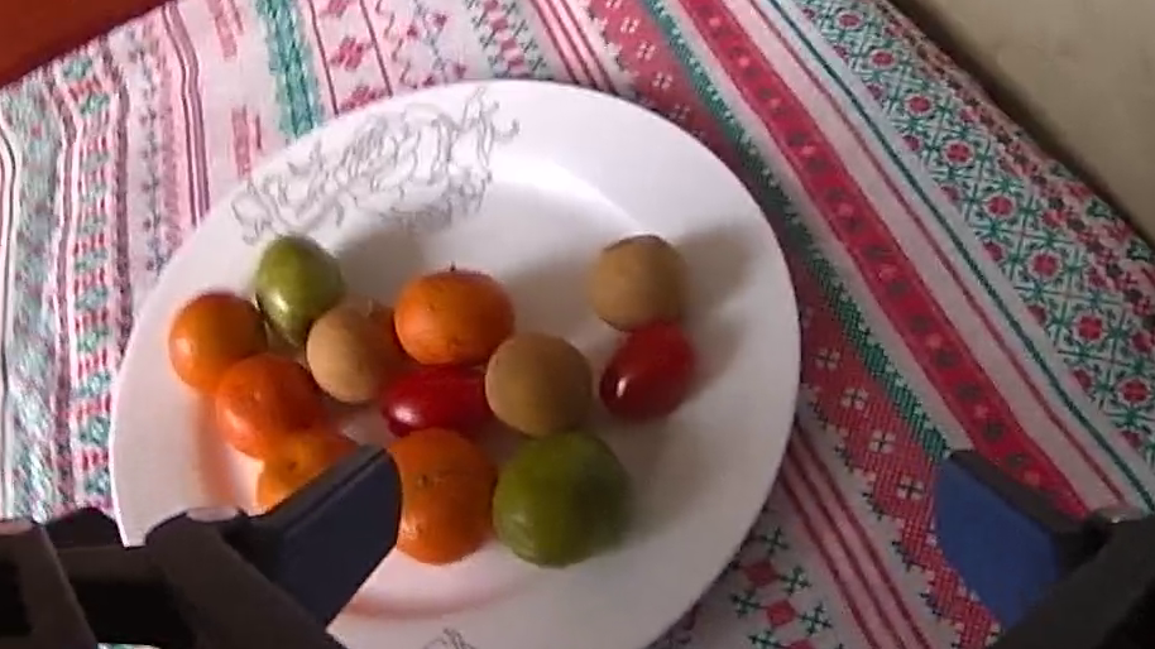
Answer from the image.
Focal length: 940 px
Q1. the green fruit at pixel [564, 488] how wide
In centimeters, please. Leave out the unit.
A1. 3.2

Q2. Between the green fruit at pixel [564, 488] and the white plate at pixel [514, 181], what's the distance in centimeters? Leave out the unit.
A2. 12.4

